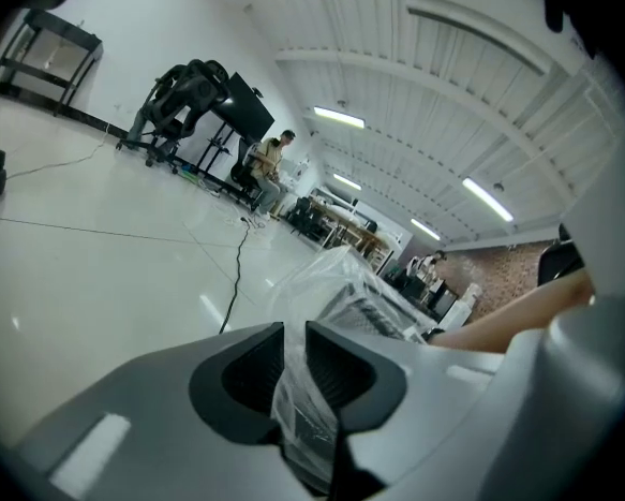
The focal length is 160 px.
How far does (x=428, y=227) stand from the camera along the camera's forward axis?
191.40 inches

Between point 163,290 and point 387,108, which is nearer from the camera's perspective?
point 163,290

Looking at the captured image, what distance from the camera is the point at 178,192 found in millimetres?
868

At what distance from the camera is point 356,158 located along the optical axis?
4.372m

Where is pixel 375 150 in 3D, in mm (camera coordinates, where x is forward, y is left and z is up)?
(3579, -1633, 2495)

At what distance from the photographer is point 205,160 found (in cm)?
217.6

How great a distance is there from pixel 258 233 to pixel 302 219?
11.484 feet

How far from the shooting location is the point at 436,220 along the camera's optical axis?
4.483m

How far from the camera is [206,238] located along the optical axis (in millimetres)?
614

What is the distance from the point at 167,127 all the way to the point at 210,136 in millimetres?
1522

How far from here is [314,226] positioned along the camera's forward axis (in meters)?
4.749

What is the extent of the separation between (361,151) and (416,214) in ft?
9.390

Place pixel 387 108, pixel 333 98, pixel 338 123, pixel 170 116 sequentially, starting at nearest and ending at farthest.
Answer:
pixel 170 116, pixel 387 108, pixel 333 98, pixel 338 123

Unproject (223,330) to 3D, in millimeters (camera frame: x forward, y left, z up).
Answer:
(302, 191, -178)

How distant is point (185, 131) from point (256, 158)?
44.90 inches

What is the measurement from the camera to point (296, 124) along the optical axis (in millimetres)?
3519

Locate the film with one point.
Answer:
(306,410)

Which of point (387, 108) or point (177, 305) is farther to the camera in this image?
point (387, 108)
